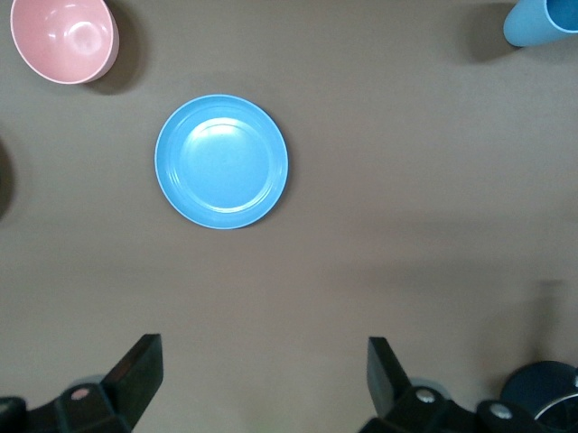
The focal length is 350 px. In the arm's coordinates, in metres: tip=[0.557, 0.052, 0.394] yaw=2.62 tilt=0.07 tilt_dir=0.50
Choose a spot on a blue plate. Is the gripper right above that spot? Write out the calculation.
Blue plate: at (221, 162)
Going straight down, the gripper lands at: (291, 211)
Error right in the picture ≈ -0.104 m
Error up in the picture ≈ 0.076 m
Picture right, in the arm's axes = (cos(yaw), sin(yaw)) = (cos(2.62), sin(2.62)) = (-0.867, 0.498)
Picture up, in the arm's axes = (-sin(yaw), cos(yaw)) = (-0.498, -0.867)
Move = error right × picture right + error up × picture up = -0.104 × (-0.867, 0.498) + 0.076 × (-0.498, -0.867) = (0.052, -0.118) m
Target = tip + move = (0.557, 0.052) + (0.052, -0.118) = (0.609, -0.066) m
Length of the move = √(0.052² + (-0.118)²) = 0.129 m
Lined up (within 0.02 m)? 0.129 ≥ 0.02, so no
